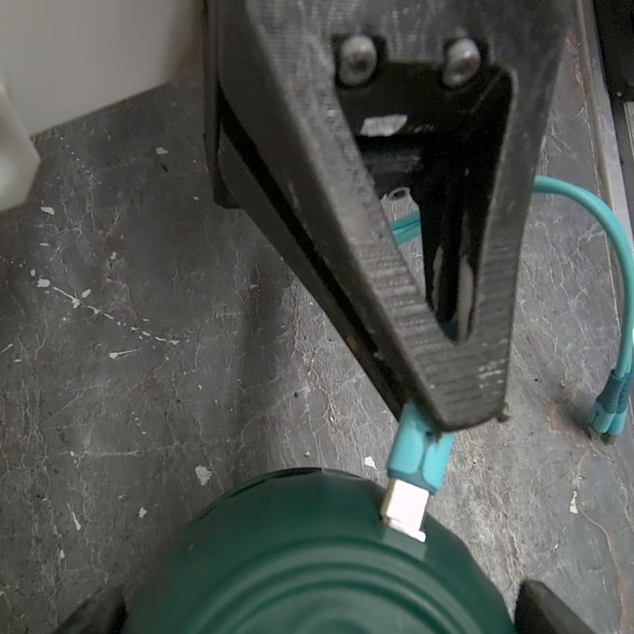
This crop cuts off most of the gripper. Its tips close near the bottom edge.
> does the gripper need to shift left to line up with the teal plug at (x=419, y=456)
no
